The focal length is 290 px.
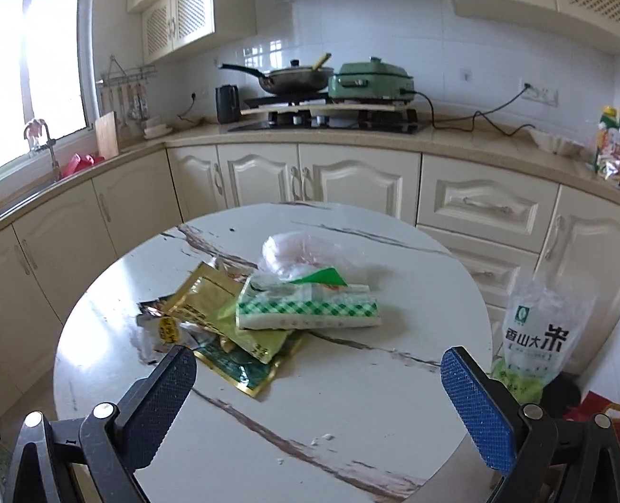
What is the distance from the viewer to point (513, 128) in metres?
0.968

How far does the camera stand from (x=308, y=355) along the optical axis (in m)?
0.265

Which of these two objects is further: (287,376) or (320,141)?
(320,141)

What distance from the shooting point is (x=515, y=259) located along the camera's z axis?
71.9 centimetres

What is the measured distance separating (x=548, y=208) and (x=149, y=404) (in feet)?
2.937

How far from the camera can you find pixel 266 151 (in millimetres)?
1013

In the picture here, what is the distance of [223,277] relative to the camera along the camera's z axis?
324 millimetres

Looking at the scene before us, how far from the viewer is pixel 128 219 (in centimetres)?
123.5

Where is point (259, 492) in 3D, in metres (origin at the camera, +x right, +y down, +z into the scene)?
(-0.038, 0.170, 0.153)

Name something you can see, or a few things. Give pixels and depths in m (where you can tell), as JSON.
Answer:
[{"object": "clear bag", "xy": [305, 252]}, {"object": "tissue pack", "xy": [308, 309], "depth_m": 0.277}, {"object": "gold wrapper", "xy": [205, 302], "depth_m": 0.299}, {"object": "rice bag", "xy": [540, 338], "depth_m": 0.658}]

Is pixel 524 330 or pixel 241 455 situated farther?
pixel 524 330

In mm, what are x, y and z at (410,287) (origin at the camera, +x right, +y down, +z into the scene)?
(123, 43, 341)

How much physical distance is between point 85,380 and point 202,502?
0.196m

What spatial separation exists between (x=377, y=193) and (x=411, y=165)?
0.472 ft

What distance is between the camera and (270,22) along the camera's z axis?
1277 millimetres

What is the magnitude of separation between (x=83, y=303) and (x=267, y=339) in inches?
12.50

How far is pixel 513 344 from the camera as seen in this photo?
0.732 metres

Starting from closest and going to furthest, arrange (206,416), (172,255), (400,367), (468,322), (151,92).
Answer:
(206,416) < (400,367) < (468,322) < (172,255) < (151,92)
